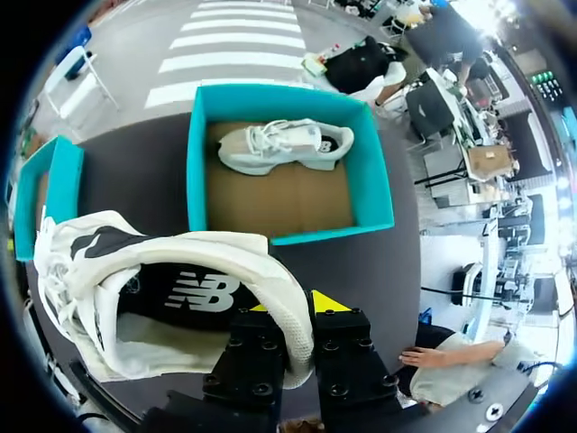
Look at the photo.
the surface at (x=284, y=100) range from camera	34.3 cm
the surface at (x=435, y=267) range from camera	180.2 cm
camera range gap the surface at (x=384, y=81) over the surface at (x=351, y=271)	31.4 cm
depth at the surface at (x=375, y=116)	161.2 cm
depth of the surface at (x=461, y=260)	211.2 cm
